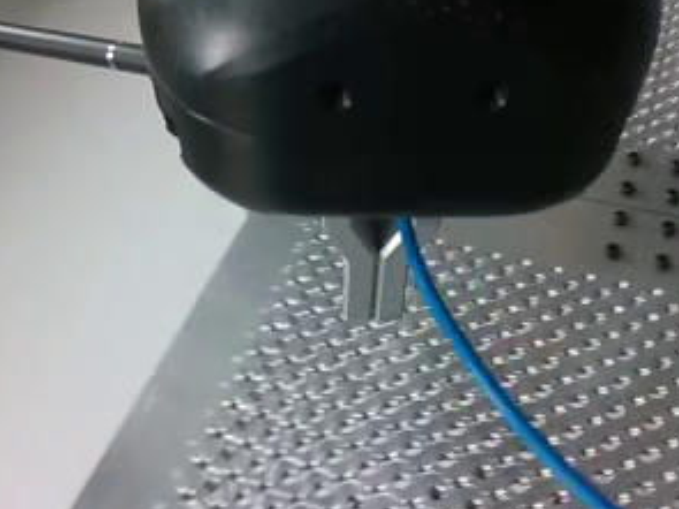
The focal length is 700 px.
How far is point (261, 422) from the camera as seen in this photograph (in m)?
0.418

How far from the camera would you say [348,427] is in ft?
1.345

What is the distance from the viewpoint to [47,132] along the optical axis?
170.1cm

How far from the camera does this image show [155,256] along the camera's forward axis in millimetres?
1406

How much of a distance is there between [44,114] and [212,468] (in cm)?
157.9

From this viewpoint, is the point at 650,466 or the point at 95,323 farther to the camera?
the point at 95,323

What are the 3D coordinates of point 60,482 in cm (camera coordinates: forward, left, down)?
(112.4, 45.3, 37.1)

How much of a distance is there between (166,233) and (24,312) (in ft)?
1.029

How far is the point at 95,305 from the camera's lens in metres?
1.345

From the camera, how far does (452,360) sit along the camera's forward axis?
1.413 ft

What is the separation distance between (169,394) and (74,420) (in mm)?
855

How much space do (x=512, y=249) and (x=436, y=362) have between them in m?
0.102

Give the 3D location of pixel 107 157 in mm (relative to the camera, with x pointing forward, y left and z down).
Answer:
(1618, 539, -224)

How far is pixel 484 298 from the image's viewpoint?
18.00 inches

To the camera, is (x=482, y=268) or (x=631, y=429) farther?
(x=482, y=268)

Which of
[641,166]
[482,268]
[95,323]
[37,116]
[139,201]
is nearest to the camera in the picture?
[482,268]

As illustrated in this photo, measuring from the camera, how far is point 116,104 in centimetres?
174.1

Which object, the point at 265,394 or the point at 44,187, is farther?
the point at 44,187

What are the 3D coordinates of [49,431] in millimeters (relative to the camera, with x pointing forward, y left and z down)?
(1183, 496, 303)

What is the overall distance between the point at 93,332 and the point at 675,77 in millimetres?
1075

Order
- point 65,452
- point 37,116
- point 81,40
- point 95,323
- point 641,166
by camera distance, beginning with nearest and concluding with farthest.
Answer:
point 641,166 < point 81,40 < point 65,452 < point 95,323 < point 37,116

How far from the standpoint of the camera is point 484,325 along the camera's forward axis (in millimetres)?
444

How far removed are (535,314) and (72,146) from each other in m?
1.463
